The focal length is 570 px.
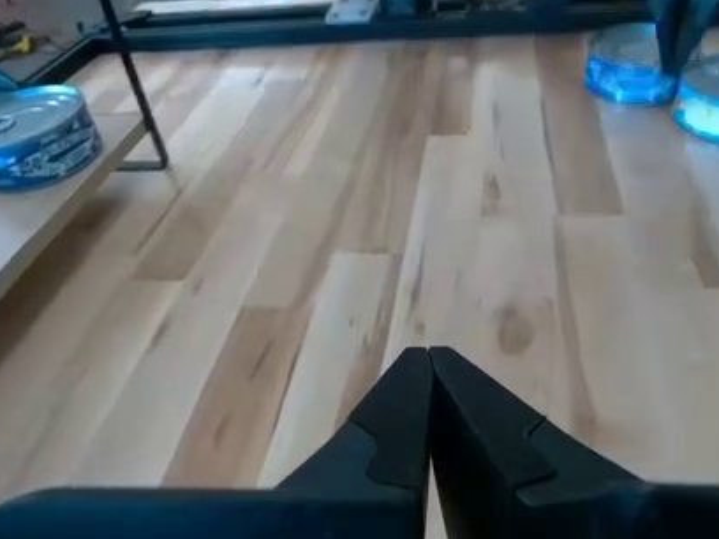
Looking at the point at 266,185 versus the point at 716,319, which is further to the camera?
the point at 266,185

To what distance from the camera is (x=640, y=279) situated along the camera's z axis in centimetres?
30.4

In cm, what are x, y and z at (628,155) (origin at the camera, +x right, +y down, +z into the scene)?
(18.9, -8.0, 39.4)

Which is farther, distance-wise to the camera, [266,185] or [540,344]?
[266,185]

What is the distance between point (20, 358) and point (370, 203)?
22.7 cm

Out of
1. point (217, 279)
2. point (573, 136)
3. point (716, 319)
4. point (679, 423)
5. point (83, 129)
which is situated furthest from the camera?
point (573, 136)

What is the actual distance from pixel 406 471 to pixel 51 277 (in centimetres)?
37.0

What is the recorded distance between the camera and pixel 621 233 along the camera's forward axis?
1.098 ft

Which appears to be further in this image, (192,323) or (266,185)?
(266,185)

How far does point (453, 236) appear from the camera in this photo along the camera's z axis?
35.2cm

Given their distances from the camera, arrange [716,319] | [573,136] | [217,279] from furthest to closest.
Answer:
1. [573,136]
2. [217,279]
3. [716,319]

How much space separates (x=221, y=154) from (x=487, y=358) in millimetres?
292

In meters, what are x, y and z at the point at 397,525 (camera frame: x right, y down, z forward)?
(0.002, 0.016, 0.035)

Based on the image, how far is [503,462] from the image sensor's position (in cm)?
6.3

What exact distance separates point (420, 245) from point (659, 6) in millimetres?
205

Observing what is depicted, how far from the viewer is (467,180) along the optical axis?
15.61 inches

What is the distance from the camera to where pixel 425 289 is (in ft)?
1.049

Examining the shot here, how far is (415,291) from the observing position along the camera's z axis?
31.9 cm

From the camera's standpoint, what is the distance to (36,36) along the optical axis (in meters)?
3.463

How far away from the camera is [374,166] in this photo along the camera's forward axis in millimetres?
424

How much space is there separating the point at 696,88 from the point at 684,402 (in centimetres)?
25.7

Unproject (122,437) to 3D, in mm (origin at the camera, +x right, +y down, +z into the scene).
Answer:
(-111, 79, 271)

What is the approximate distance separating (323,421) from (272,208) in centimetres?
18.2
